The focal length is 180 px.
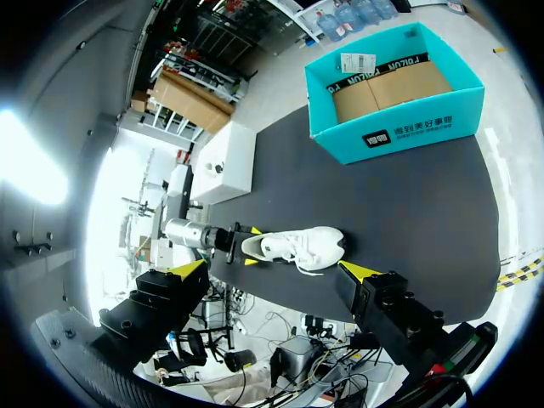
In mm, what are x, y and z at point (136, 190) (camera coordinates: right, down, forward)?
(-3544, -248, 3678)

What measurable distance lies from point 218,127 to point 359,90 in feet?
11.999

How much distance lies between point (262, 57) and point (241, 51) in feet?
2.979

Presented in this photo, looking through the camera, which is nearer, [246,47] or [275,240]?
[275,240]

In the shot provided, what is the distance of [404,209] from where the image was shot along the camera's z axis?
0.318 meters

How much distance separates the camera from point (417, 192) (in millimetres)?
299

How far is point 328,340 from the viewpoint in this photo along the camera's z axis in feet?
2.925

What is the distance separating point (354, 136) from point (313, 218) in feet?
0.834

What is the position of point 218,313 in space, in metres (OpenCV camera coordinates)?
(-0.660, 1.349, 1.772)

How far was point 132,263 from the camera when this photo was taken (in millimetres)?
1236

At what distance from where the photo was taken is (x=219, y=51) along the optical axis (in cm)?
331.9

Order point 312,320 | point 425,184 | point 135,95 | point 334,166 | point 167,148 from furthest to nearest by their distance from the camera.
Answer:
point 167,148 > point 135,95 > point 312,320 > point 334,166 > point 425,184

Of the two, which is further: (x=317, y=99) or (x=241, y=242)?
(x=241, y=242)

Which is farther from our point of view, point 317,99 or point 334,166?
point 334,166

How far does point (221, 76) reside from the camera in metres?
2.898

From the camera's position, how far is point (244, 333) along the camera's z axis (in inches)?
63.58

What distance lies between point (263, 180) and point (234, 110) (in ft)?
10.403

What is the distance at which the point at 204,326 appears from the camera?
5.406 ft

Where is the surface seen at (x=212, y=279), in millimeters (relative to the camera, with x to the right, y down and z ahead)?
(-802, 1048, 2136)

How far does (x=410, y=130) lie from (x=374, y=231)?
237 mm

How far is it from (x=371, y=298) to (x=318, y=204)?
43.4cm

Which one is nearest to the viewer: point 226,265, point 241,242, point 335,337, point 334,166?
point 334,166

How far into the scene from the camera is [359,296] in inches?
3.17
